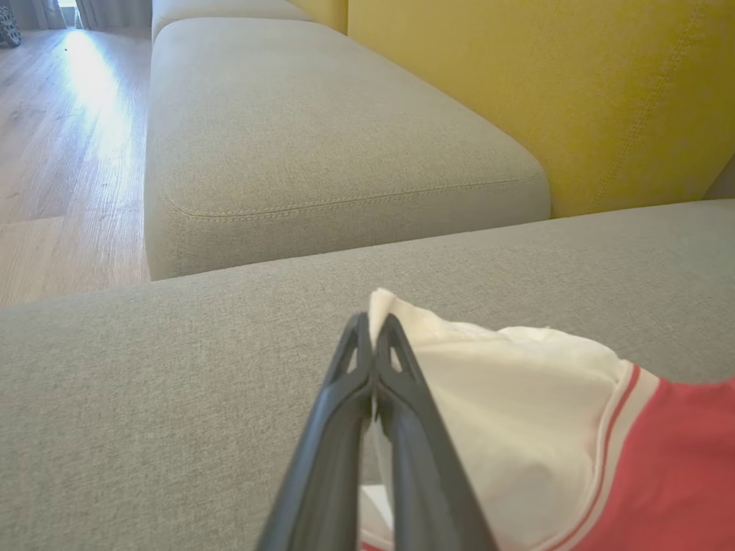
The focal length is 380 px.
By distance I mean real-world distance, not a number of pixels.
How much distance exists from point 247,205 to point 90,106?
1.578 metres

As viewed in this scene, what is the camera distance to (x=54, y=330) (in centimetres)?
22.4

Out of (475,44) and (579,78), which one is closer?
(579,78)

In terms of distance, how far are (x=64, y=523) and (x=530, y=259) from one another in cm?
32.3

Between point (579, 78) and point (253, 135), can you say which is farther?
point (579, 78)

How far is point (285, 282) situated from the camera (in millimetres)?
271

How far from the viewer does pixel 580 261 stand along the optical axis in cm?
30.5

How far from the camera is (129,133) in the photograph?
51.85 inches

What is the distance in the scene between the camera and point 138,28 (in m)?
2.651

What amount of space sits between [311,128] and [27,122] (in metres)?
1.457

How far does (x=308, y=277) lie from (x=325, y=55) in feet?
2.355

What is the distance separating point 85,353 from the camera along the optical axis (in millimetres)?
209

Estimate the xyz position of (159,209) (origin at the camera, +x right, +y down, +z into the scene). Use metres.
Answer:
(-0.228, -0.073, 0.414)

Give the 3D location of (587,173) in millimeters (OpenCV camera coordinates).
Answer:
(332, -154, 562)

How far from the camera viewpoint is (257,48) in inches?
31.81

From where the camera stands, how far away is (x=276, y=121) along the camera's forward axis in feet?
1.683

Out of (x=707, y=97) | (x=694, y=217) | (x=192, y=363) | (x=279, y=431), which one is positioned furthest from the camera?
(x=707, y=97)

